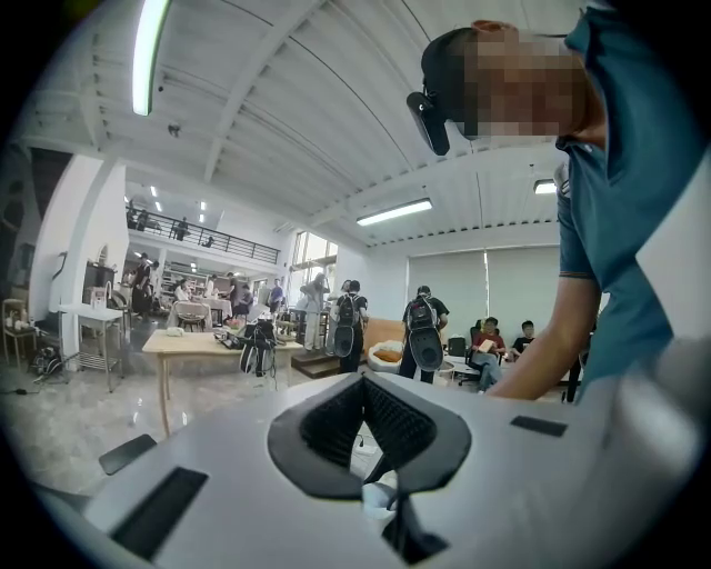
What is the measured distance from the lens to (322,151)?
1591 mm

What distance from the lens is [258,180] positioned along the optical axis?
2.039 m

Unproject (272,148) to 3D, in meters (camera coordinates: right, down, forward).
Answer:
(-0.953, -1.572, 1.502)

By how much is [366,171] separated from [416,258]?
2367 mm

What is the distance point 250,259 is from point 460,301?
5.808 meters

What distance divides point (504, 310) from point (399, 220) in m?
2.623

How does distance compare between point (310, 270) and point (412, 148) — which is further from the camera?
point (310, 270)

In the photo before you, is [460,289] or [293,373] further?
[460,289]

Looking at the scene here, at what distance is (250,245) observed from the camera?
4.795m

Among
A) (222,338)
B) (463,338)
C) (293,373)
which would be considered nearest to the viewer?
(222,338)

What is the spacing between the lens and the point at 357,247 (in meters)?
4.087

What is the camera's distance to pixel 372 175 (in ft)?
6.320

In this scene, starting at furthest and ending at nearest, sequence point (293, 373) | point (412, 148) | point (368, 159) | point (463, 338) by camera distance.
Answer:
point (463, 338) > point (293, 373) > point (368, 159) > point (412, 148)

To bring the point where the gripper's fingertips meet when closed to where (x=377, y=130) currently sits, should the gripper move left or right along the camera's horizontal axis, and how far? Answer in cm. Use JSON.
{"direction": "right", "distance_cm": 20.4}

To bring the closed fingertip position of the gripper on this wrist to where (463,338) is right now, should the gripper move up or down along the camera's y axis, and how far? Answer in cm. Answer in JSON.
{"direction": "down", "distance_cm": 98.0}

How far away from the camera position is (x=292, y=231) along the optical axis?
17.938ft

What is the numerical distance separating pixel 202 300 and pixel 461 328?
577.9 centimetres

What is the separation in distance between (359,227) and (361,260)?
4.130ft

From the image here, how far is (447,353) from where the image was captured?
290.5cm

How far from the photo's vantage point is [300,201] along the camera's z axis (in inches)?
102.77

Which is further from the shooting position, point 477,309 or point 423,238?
point 423,238

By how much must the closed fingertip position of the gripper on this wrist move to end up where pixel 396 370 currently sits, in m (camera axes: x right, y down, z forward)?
(0.713, 1.482, 2.627)

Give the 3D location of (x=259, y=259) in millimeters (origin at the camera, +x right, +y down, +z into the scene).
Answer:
(-3109, -805, 4969)

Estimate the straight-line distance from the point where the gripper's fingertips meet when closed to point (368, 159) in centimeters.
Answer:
217.2

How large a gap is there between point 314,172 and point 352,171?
0.500m

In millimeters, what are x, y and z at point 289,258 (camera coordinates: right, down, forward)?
(-2257, -888, 5475)

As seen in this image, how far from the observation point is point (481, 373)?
1998 mm
